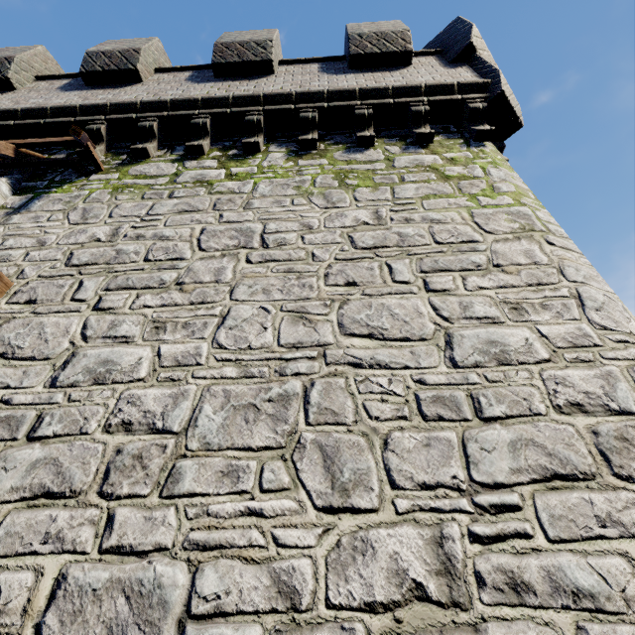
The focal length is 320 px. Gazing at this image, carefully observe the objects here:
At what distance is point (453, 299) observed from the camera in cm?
319

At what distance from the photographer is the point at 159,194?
4.84 m

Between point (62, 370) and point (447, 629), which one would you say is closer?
point (447, 629)

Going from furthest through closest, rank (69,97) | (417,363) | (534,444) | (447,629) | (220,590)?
1. (69,97)
2. (417,363)
3. (534,444)
4. (220,590)
5. (447,629)

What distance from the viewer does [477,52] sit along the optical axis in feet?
22.1

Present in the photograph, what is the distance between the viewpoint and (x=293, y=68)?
7.27m

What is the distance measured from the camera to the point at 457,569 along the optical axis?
6.07ft

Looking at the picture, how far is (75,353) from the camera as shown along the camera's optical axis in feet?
9.83

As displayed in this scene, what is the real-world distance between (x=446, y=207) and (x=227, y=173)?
11.3ft

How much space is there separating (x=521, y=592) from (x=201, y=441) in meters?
2.19

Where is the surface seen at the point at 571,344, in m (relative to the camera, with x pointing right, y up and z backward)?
(2.22, -0.24, -2.78)

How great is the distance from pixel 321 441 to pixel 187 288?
2.23 meters

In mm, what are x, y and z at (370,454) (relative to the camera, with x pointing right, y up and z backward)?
(381, -987, -2279)

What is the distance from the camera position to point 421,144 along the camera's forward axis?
5.50 m

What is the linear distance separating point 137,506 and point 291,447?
3.57 feet

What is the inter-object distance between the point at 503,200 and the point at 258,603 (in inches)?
194

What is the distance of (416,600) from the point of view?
1.77m

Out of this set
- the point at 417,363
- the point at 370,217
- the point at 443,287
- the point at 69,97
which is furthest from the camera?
the point at 69,97

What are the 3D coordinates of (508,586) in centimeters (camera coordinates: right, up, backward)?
(108, -152, -179)

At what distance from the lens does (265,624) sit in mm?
1743

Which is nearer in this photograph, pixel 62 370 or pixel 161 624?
pixel 161 624

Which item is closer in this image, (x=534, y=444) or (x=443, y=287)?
(x=534, y=444)

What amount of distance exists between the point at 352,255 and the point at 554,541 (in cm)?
292
